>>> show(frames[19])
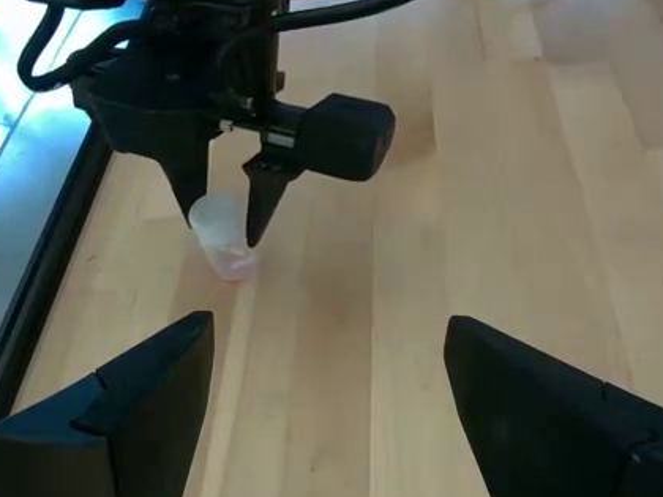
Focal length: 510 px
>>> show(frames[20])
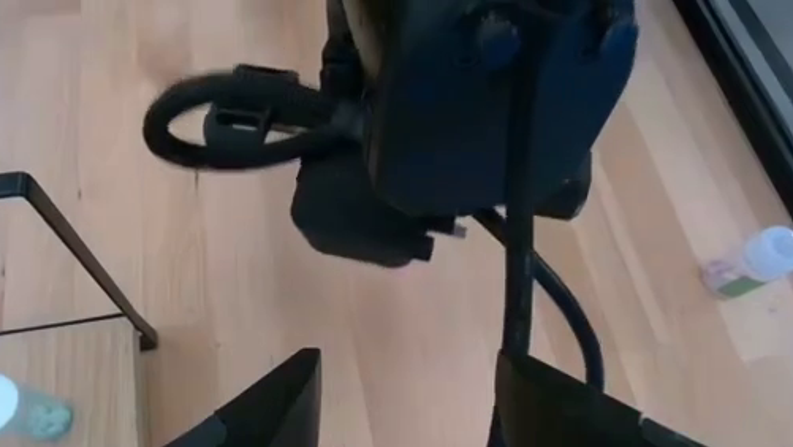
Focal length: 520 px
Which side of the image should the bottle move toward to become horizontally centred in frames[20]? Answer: Left
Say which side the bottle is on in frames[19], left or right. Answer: Left
